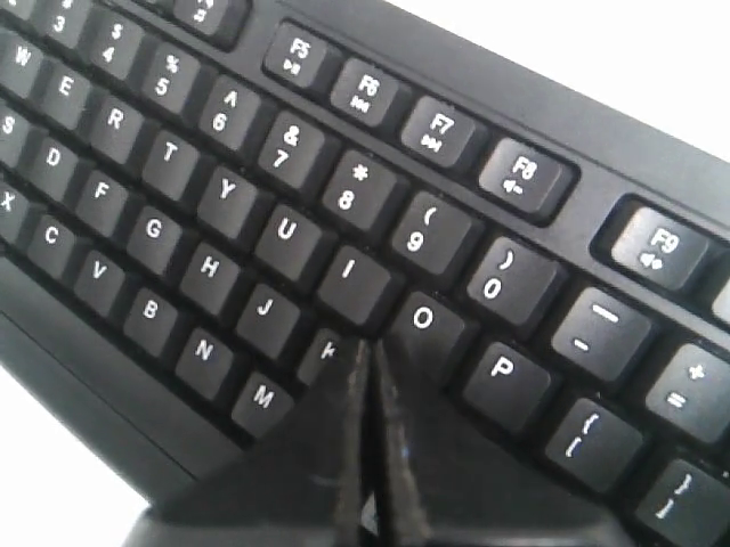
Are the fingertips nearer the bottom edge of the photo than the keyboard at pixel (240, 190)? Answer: Yes.
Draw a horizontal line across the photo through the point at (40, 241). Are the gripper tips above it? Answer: No.
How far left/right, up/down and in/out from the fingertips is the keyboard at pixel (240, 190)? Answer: Left by 0.031 metres, up by 0.039 metres, forward by 0.033 metres.
